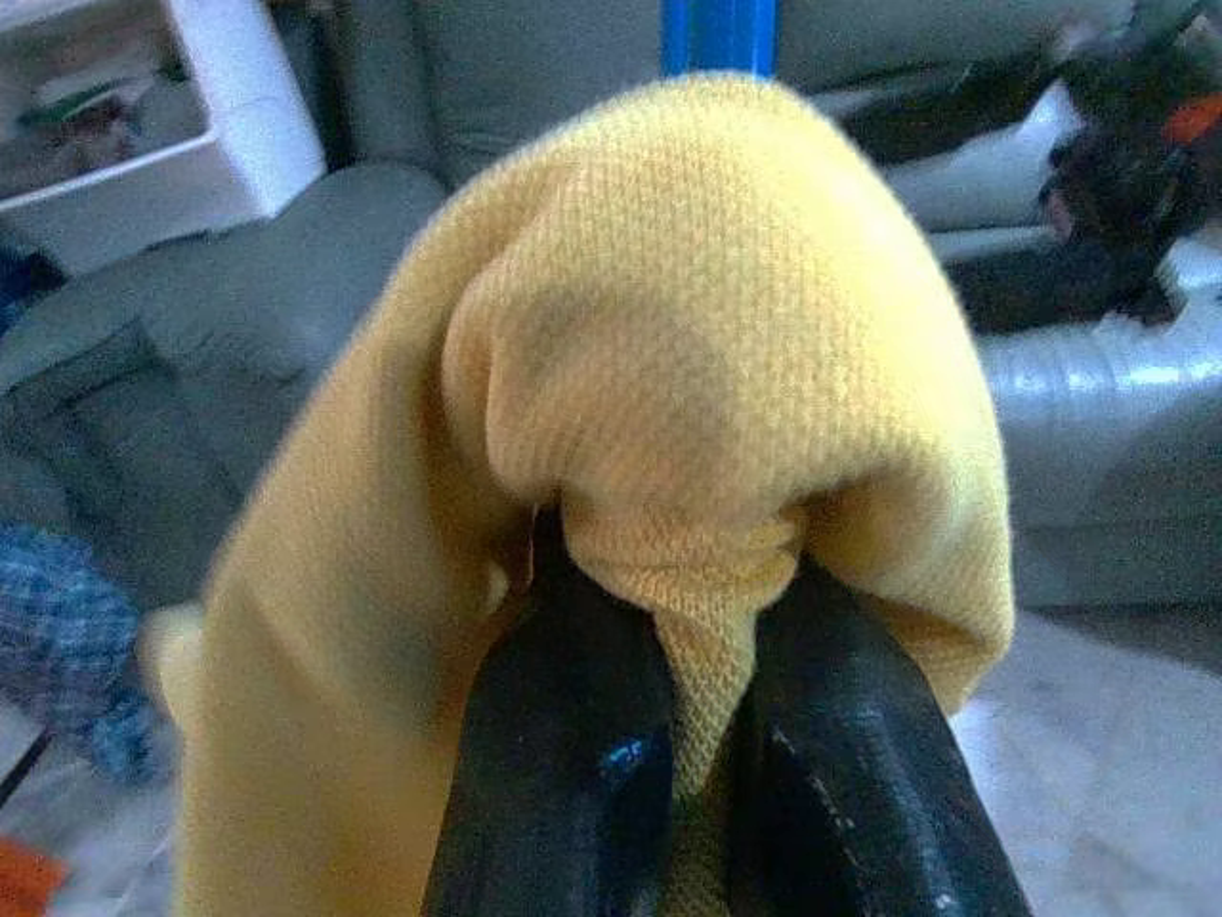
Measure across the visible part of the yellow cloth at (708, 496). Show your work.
Physical size ~ 7.6 cm
Edge pixels: (254, 496), (1005, 496)
Apparent size = 1005 - 254 = 751 px
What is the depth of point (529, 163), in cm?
6.3
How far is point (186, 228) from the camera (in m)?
0.96
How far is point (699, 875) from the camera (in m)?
0.07
